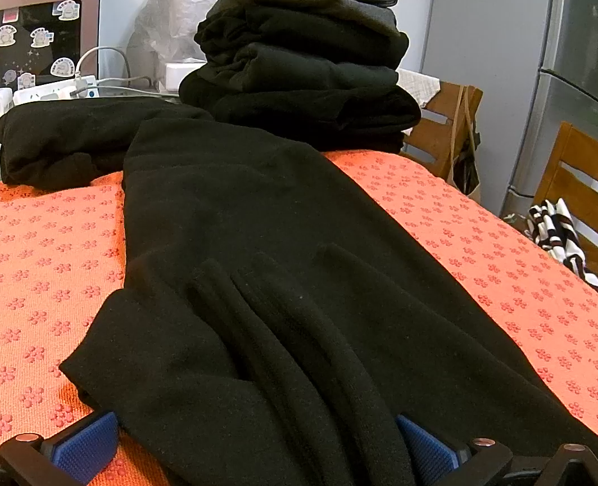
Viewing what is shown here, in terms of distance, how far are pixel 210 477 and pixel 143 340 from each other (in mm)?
62

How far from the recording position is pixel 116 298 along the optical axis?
0.167m

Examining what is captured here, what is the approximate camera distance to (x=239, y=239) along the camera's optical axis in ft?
0.790

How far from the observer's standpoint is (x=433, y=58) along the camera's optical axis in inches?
51.51

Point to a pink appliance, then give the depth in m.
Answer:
[36, 24], 0.638 m

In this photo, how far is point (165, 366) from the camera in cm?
13.5

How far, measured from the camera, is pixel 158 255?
20.3cm

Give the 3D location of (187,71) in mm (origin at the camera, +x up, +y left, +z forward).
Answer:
(312, 187, 686)

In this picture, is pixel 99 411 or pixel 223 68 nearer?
pixel 99 411

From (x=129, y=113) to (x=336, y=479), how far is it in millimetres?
391

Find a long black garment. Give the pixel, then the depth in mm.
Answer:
[264, 271], 201 mm

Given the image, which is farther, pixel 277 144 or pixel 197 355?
pixel 277 144

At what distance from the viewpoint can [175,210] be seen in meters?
0.245

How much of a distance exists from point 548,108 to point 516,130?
0.410 ft

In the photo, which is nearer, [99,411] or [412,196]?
[99,411]

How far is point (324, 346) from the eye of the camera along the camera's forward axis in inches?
5.61

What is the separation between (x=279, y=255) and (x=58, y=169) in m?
0.230

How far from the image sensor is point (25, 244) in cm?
24.3

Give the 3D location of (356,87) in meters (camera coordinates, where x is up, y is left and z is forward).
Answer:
(0.185, -0.069, 0.471)
